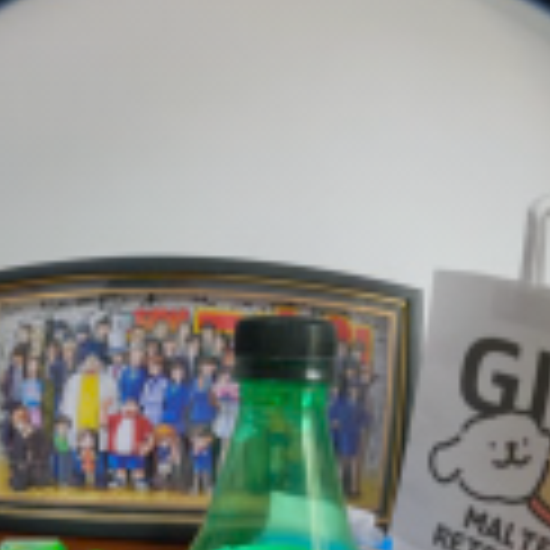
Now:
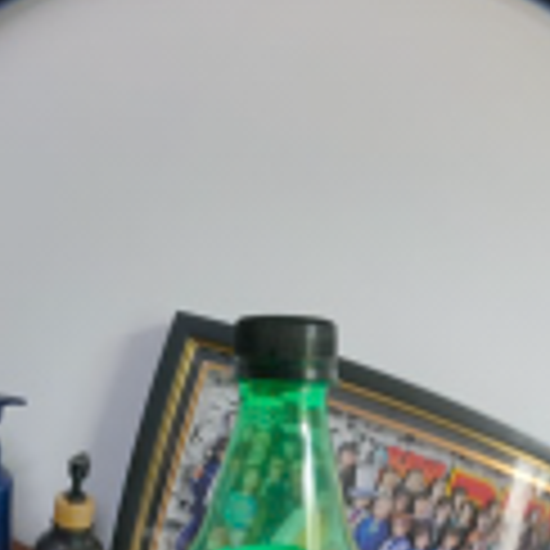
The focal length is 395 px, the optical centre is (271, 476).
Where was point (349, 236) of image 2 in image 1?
[91, 180]
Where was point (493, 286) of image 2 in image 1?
[218, 166]
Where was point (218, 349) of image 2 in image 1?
[2, 288]
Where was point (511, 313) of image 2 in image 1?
[240, 180]
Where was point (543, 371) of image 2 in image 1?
[287, 215]
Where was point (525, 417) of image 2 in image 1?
[277, 256]
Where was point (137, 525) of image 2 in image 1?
out of view
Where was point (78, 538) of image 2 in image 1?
out of view
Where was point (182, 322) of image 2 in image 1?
out of view
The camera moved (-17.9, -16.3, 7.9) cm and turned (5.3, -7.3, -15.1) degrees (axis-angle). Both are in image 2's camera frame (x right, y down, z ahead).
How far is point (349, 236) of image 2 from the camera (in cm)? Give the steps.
Same point in image 1: (91, 180)
Lens distortion: too large to triangulate
Depth ≈ 38.0 cm
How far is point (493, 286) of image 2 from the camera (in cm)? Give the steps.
Same point in image 1: (218, 166)
Lens distortion: too large to triangulate
Depth ≈ 38.3 cm
